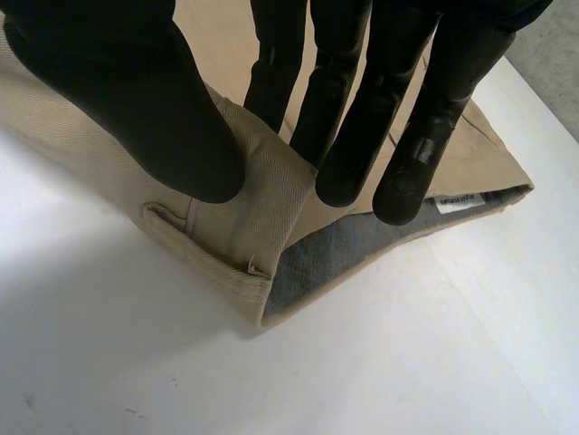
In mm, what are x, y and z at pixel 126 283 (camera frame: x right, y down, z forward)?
(-63, 27, 141)

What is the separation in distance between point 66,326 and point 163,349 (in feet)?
0.114

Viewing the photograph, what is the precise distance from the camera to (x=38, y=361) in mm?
118

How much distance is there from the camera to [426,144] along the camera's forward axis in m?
0.111

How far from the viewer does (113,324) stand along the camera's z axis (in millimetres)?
132

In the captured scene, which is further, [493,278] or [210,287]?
[493,278]

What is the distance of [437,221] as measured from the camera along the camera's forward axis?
26.3 cm

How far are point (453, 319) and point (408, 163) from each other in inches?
6.05

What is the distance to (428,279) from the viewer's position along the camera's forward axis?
0.750ft

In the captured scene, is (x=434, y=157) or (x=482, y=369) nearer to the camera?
(x=434, y=157)

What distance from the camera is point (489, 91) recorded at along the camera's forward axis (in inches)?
19.98

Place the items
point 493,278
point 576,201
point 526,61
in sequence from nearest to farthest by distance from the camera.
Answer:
point 493,278 → point 576,201 → point 526,61

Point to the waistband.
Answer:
[245,208]

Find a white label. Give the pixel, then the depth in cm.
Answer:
(457, 202), 29.0 cm

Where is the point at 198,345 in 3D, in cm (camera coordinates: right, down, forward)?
(-3.5, 5.2, 14.2)

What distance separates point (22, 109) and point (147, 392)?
0.386 feet

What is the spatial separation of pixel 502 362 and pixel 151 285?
0.730 ft

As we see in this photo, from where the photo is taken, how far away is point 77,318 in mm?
128

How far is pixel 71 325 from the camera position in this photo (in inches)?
4.97
